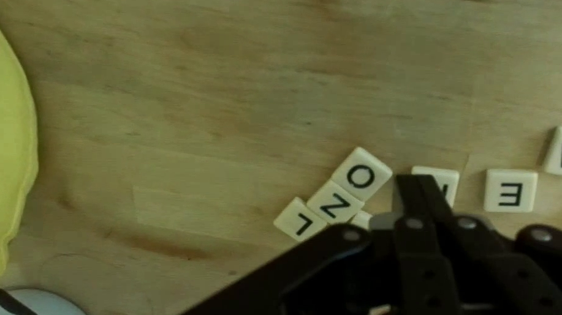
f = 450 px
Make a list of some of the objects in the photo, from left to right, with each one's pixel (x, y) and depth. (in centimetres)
- white letter tile: [296, 220], 20.2 cm
- white letter tile: [333, 203], 19.4 cm
- white letter tile: [362, 174], 18.4 cm
- white letter tile: [507, 190], 17.8 cm

